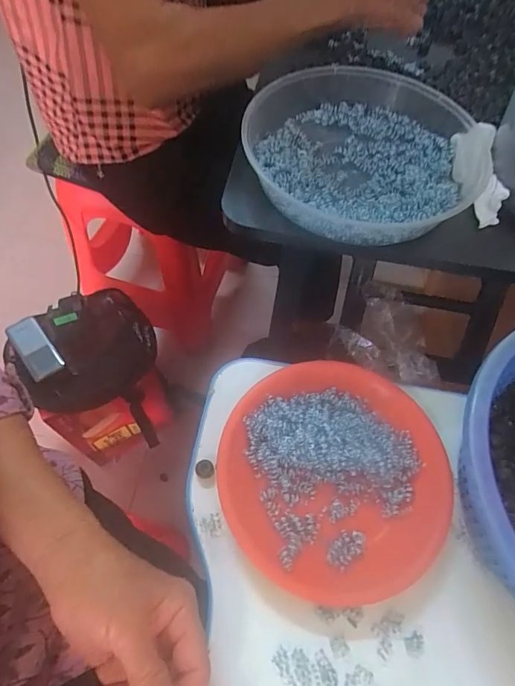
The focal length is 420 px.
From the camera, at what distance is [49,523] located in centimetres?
29.4

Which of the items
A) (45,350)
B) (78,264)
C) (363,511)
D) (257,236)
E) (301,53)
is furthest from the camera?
(78,264)

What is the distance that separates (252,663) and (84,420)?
564mm

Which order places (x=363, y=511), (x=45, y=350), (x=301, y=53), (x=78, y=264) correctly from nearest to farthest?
(x=363, y=511) → (x=301, y=53) → (x=45, y=350) → (x=78, y=264)

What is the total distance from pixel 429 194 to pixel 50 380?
62.1 cm

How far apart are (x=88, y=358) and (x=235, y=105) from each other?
0.488 m

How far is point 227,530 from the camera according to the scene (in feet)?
1.141

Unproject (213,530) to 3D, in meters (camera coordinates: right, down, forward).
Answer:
(-0.037, 0.156, 0.348)

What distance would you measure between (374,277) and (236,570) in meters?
0.362

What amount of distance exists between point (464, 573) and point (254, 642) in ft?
0.584

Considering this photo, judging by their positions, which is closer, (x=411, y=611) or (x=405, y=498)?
(x=411, y=611)

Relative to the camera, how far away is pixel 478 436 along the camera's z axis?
29.1 centimetres

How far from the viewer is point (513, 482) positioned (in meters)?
0.331

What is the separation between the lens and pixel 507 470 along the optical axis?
13.43 inches

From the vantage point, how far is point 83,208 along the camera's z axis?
82.0 centimetres

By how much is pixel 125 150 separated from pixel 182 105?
0.114 m

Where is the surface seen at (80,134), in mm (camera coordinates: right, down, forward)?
(-262, -309, 617)

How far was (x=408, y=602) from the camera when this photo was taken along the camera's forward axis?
1.072 ft

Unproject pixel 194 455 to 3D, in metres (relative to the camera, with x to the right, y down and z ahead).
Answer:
(-0.057, 0.102, 0.377)

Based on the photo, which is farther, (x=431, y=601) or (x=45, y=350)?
(x=45, y=350)

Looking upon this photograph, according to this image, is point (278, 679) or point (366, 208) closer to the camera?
point (278, 679)

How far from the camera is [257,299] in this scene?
4.161ft

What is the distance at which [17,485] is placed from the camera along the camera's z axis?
0.307 meters
